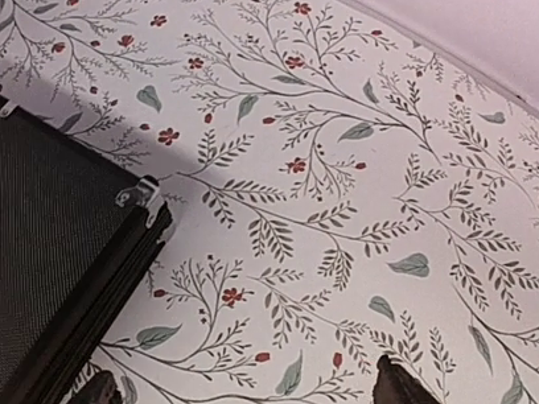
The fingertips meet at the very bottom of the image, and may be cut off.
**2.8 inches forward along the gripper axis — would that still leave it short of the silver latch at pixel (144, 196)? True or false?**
true

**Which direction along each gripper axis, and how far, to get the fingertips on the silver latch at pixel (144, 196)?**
2.4 inches left / 1.9 inches down / 6.9 inches forward

